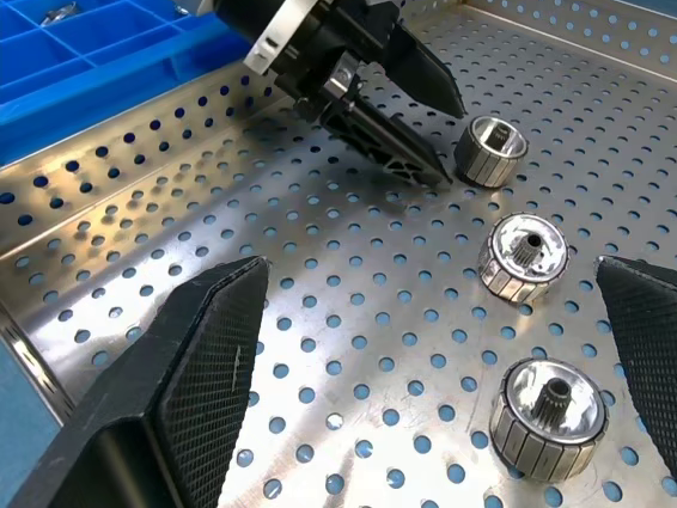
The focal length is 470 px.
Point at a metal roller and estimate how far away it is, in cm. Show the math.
Pixel: (548, 424)
Opposite edges: (518, 469), (575, 368)
Size in the image = sqrt((575 - 518)**2 + (469 - 368)**2) = 116 px
Real size ~ 4.0 cm
Distance = focal length * real size / size in the image = 470 * 4.0 / 116 = 16.2 cm
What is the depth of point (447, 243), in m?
0.237
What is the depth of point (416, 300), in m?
0.214
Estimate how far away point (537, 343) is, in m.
0.201
